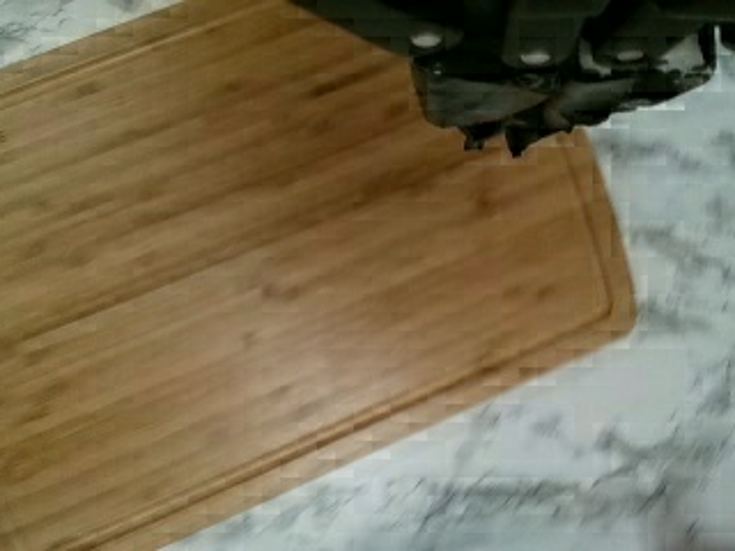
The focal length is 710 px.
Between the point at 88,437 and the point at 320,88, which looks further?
the point at 320,88

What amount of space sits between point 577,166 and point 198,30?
0.251 meters

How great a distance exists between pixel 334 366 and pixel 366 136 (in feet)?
0.467

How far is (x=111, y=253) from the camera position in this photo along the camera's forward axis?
16.45 inches

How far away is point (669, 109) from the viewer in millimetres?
472

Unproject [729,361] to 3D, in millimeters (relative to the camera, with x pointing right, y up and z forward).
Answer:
(231, -55, 452)

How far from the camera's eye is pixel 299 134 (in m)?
0.435

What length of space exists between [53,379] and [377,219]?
209 millimetres

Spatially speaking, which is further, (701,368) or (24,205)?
(701,368)

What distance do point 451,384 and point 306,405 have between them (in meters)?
0.087

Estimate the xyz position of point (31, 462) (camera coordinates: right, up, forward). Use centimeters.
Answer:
(-18.9, -10.5, 40.2)

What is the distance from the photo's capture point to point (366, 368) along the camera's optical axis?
420 millimetres

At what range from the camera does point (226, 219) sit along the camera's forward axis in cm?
42.4

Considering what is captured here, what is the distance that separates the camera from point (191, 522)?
407 mm

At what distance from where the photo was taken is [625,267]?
1.447 ft

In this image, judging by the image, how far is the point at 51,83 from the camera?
43.4 centimetres

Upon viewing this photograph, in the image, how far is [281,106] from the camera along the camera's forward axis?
43.6 cm

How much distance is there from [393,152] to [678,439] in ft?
0.826

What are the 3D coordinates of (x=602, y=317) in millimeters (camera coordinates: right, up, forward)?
(146, -26, 439)

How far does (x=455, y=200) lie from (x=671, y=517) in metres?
0.235
